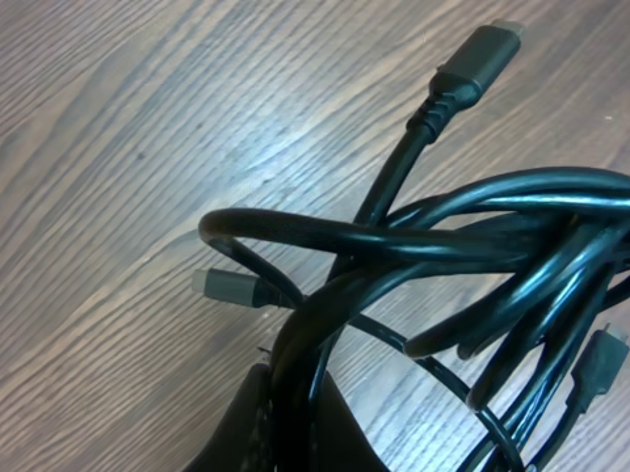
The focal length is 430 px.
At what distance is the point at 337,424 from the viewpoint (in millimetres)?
66

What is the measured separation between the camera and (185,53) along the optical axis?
0.29m

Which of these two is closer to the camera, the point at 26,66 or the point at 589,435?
the point at 26,66

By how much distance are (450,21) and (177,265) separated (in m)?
0.26

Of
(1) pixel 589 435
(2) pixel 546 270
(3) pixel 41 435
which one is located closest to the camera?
(2) pixel 546 270

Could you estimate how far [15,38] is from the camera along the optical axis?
0.28 meters

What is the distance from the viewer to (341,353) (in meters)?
0.29

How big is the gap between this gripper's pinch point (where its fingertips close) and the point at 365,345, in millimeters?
207

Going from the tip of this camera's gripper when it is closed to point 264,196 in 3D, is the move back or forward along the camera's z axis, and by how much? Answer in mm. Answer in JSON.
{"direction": "forward", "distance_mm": 196}

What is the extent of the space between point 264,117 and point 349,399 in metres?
0.20

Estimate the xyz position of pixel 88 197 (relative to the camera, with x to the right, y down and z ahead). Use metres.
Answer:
(-0.151, -0.026, 0.278)

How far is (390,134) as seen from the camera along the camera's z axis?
0.30 metres

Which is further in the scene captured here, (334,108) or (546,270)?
(334,108)

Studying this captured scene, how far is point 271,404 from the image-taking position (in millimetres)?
81

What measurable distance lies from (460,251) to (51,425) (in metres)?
0.30

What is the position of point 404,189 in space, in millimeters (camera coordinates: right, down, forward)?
(62, -32, 301)

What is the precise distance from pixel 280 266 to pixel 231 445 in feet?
0.75

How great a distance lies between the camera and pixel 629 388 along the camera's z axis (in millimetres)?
314

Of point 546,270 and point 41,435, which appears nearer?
point 546,270

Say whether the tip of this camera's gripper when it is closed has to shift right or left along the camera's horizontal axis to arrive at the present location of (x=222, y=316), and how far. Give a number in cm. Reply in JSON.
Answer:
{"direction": "left", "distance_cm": 5.8}

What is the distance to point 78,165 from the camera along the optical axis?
0.28 meters

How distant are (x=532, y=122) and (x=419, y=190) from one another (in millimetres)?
99

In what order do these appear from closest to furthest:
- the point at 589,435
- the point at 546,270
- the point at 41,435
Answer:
the point at 546,270, the point at 41,435, the point at 589,435

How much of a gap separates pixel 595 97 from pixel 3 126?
1.369 feet

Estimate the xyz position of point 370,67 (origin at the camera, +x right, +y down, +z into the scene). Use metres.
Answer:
(0.039, -0.119, 0.302)

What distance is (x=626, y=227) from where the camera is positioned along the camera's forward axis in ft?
0.32

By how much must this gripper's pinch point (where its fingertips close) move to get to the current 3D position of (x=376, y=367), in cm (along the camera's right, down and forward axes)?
(4.7, 5.7, 20.0)
